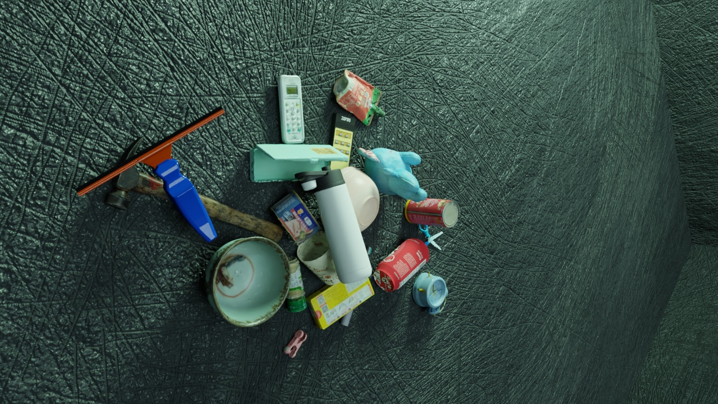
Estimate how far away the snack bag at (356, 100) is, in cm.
114.2
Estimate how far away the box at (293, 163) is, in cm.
100.7
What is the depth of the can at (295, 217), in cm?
102.0
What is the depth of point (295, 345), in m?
1.060
